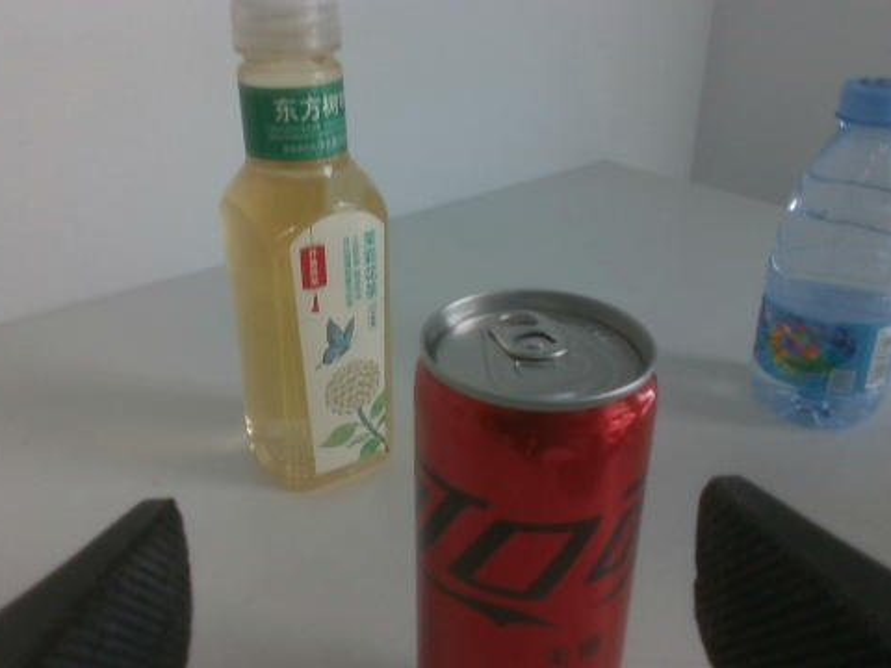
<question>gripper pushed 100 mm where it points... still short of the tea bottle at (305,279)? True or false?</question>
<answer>True</answer>
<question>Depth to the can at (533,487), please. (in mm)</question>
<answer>Around 172 mm</answer>
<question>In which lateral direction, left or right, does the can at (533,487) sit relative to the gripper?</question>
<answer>Right</answer>
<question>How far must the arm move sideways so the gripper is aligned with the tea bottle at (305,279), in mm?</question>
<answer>49 mm left</answer>
